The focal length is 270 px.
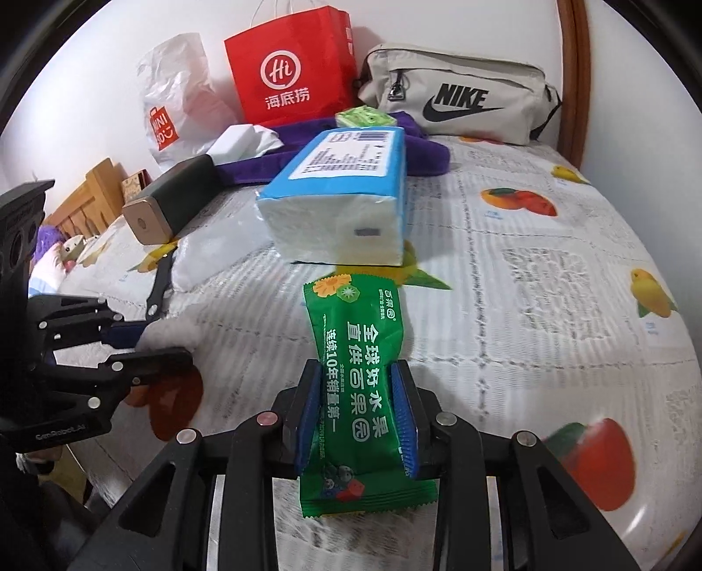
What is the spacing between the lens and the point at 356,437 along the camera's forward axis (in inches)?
3.90

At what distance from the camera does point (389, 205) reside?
14.3cm

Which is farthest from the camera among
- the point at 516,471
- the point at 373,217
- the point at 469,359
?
the point at 373,217

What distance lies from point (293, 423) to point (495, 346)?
106 mm

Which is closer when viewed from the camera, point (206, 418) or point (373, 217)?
point (206, 418)

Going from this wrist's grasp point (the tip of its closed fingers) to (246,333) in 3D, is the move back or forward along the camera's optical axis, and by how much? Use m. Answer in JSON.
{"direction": "forward", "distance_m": 0.023}

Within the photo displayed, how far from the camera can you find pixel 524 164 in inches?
11.69

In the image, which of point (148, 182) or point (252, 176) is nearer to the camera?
point (252, 176)

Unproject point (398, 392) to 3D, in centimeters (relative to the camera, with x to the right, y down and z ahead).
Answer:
(1.6, 3.6, 9.8)

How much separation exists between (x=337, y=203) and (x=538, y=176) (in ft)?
0.959

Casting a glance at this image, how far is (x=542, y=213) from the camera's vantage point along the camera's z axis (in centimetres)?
20.6

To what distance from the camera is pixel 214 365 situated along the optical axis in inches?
5.50

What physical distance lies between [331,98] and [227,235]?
0.348 metres

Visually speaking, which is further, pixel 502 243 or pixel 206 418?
pixel 502 243

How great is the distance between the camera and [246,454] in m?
0.060

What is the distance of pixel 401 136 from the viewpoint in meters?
0.213

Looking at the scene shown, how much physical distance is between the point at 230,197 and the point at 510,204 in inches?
12.70

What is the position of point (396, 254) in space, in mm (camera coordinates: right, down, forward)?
(26, -28, 169)

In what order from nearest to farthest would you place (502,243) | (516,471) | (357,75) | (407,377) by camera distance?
(516,471) < (407,377) < (502,243) < (357,75)

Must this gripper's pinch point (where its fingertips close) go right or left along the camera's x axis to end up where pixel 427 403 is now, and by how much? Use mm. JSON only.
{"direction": "right", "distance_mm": 24}

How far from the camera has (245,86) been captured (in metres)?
0.385

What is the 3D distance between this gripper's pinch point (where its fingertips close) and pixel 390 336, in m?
0.024

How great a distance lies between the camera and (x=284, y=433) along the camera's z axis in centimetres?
7.2

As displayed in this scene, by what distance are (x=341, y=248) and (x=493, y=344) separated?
0.109 metres

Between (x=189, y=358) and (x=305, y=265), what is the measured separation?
3.98 inches

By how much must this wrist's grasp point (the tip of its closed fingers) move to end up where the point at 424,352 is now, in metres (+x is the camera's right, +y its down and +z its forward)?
(0.033, -0.010, 0.001)

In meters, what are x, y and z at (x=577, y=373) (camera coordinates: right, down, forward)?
(0.119, 0.040, 0.106)
